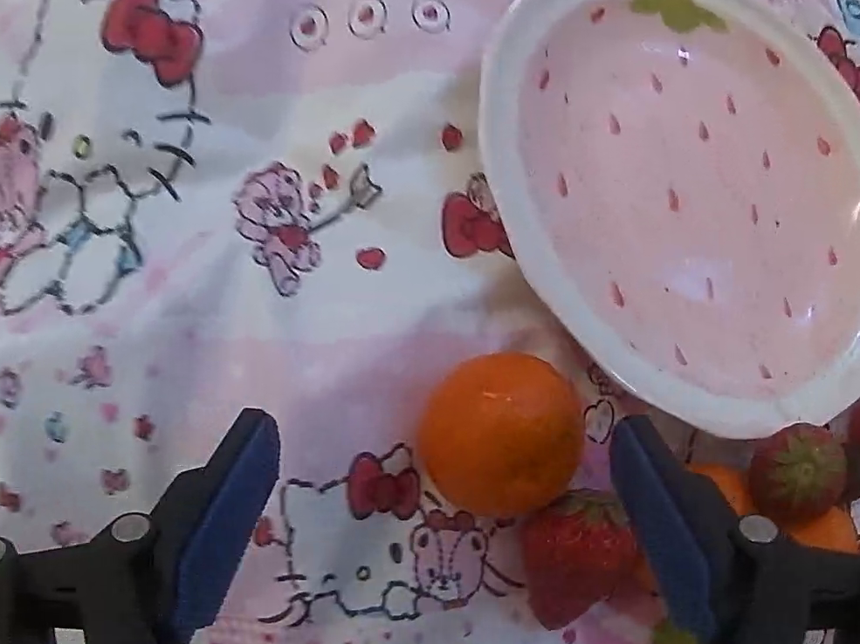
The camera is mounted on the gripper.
Operator: Across, is the round orange at pixel column 499, row 441 bigger than 90mm? (yes/no)
Robot: no
Operator: the pink strawberry-patterned plate or the round orange at pixel column 499, row 441 nearer to camera
Robot: the round orange
